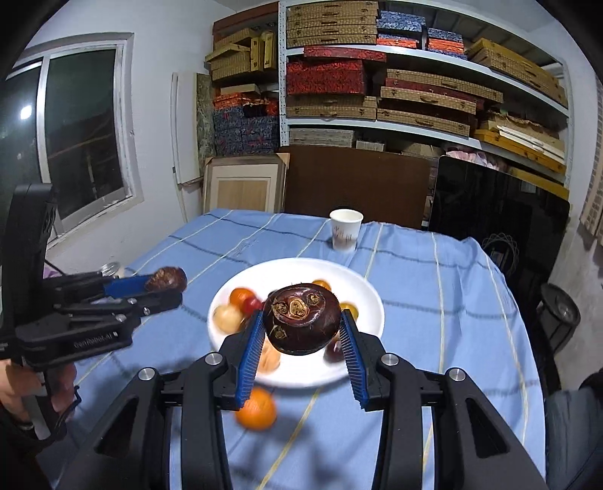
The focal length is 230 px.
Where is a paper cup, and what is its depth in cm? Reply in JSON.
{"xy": [346, 222], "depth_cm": 47.8}
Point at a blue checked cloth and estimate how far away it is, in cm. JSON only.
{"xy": [438, 286], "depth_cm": 41.1}
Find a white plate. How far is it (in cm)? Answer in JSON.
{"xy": [298, 371], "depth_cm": 27.1}
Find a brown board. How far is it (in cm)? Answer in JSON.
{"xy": [381, 184], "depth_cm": 119.8}
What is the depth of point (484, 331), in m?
0.292
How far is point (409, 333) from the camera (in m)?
0.323
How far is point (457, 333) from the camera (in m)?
0.301
